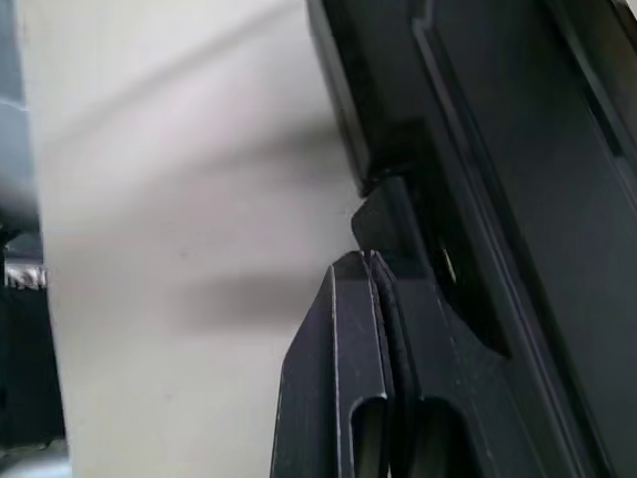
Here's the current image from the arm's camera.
1. Checking: how far is point [290, 352] from point [441, 475] (inches)? Answer in JSON.
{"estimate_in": 1.1}
2. distance from camera to point [446, 19] (inches)? Answer in JSON.
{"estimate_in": 3.9}
3. Tell me the distance from the camera to point [152, 347]. Answer in inches. Answer in JSON.
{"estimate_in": 4.9}
